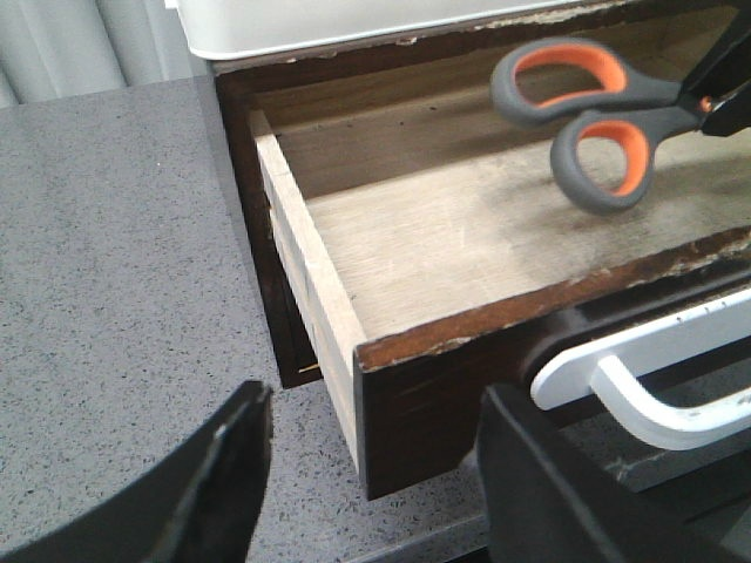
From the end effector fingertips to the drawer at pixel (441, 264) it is 170 mm.
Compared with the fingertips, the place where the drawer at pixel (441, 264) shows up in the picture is higher.
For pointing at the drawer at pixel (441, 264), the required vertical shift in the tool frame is down.
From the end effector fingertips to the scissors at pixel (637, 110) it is 213 mm.
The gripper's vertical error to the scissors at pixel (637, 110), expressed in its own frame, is 42 mm up.
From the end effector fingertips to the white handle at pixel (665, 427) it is 98 mm.
